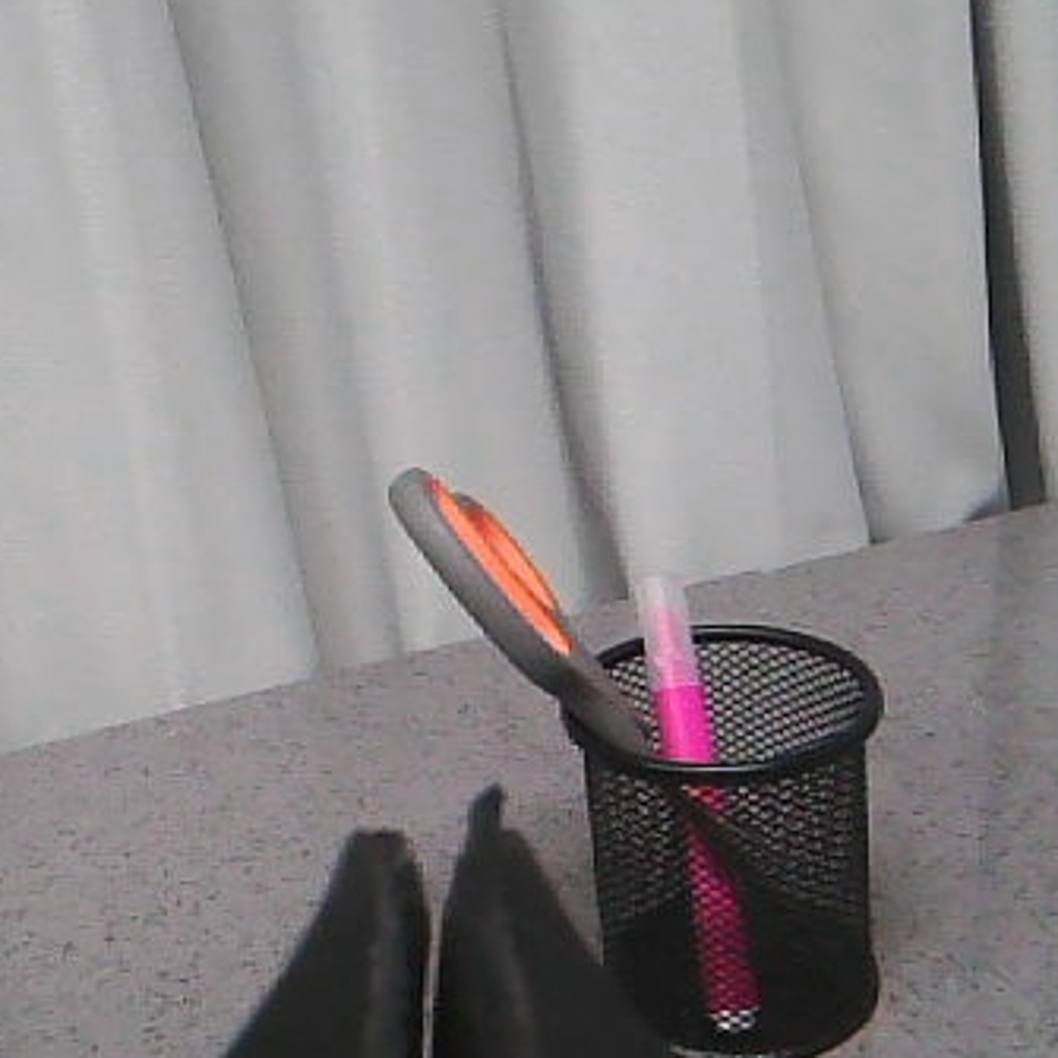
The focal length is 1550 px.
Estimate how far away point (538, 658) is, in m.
0.408
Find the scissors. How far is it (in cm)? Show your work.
Location: (478, 560)
Opposite edges: (408, 471), (637, 757)
Apparent size = sqrt((637 - 408)^2 + (757 - 471)^2) = 366 px
Physical size: about 9.9 cm
Distance = focal length * physical size / apparent size = 1550 * 9.9 / 366 = 41.9 cm
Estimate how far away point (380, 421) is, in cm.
68.4
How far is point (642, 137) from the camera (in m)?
0.680
